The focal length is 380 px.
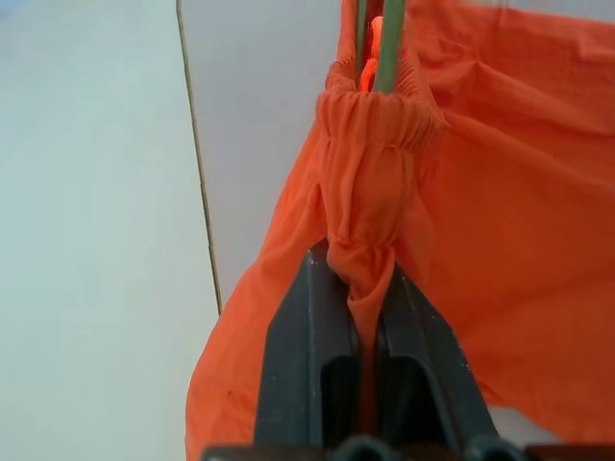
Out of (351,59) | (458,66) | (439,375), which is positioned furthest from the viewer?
(458,66)

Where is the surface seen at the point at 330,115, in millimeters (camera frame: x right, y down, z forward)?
(4, -20, 67)

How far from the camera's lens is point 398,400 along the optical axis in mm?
63

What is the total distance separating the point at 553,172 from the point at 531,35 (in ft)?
0.323

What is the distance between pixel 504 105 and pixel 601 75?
6.1 centimetres

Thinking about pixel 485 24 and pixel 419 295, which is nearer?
pixel 419 295

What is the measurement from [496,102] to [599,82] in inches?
2.47

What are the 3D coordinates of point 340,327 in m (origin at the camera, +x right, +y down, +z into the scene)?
(0.005, 0.016, 0.063)

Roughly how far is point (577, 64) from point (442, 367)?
0.267 metres

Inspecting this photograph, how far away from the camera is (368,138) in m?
0.065

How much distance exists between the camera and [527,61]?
0.250 metres

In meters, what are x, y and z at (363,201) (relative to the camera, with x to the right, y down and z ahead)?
(0.010, -0.005, 0.066)

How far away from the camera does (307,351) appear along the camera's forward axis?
60mm

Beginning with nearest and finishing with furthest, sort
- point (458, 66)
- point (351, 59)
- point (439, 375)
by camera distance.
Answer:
point (439, 375) → point (351, 59) → point (458, 66)

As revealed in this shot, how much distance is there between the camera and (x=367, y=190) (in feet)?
0.214

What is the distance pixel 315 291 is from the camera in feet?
0.222

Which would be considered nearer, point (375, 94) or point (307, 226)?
point (375, 94)

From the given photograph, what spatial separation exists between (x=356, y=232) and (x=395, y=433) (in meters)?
0.035

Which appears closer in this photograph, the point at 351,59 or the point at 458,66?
the point at 351,59

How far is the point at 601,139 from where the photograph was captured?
227mm

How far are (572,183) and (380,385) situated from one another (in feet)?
0.717

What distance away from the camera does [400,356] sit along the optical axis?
0.197 feet

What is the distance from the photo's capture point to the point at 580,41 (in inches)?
9.48
